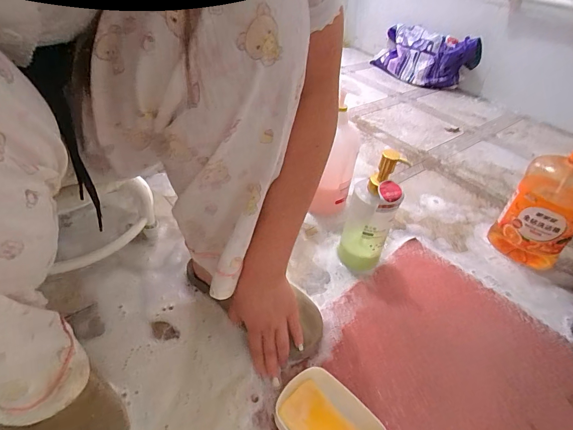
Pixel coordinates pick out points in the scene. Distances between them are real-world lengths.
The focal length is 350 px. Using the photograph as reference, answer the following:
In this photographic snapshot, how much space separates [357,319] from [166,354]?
273 mm

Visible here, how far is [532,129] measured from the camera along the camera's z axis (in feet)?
4.07

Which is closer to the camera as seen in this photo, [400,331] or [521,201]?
[400,331]

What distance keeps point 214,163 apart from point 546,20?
1276 millimetres

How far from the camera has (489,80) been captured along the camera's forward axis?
1.22 m

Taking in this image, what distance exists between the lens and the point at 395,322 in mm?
531

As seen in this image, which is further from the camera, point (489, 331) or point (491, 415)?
point (489, 331)

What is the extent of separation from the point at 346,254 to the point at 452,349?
0.724 feet

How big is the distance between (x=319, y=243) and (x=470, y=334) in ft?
0.92

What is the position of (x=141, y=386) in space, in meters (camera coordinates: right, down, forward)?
(-0.174, 0.207, 0.430)

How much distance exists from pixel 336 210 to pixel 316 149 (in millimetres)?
320

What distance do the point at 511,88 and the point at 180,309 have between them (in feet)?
4.19

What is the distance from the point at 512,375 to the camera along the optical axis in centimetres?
48.0

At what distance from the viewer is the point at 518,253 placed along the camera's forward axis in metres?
0.65

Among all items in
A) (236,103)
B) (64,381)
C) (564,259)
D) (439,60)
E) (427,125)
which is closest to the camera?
(236,103)

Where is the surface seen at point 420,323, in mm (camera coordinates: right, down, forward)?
(205, 167, 535)

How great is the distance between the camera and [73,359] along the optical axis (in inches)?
14.66

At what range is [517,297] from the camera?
1.970 ft

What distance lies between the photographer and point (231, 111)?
265 millimetres

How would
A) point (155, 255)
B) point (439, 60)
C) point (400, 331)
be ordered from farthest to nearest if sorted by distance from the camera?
point (439, 60), point (155, 255), point (400, 331)

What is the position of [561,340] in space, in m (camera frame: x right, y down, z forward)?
(0.424, 0.193, 0.534)

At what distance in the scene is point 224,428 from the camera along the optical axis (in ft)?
1.31
